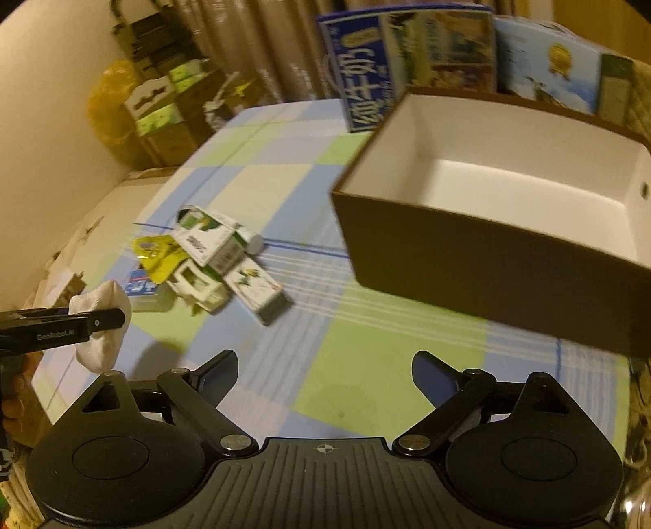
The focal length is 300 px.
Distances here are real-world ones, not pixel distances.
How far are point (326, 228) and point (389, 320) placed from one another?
0.494 ft

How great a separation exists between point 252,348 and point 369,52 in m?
0.454

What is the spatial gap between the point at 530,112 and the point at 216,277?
42.9 centimetres

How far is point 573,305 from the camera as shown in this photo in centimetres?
18.2

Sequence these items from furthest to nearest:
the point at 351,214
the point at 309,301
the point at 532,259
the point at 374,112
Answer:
the point at 374,112, the point at 309,301, the point at 351,214, the point at 532,259

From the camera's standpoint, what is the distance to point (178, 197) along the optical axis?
1.754ft

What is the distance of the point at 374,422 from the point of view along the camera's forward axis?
227mm

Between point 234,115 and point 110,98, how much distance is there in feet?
2.365

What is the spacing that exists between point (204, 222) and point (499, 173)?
398 mm

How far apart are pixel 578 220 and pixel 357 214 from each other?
30.0 cm

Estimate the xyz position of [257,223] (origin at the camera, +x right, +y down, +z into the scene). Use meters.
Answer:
(-0.095, -0.081, 0.417)

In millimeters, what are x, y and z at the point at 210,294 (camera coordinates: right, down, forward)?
(-127, 15, 322)

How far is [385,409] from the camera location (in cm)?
23.2

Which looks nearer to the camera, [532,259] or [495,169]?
[532,259]

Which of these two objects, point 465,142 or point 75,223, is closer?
point 465,142

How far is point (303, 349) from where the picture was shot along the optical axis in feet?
0.933

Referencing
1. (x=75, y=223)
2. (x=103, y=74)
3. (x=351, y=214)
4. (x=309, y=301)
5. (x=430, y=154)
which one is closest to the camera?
(x=351, y=214)

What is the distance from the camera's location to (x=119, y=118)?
1.108 meters

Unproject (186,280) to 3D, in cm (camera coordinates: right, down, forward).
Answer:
(-17.3, -0.1, 35.4)

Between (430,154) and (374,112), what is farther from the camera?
(374,112)

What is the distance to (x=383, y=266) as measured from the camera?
0.269 meters

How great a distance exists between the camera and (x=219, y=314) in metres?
0.335

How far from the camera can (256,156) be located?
0.539 m
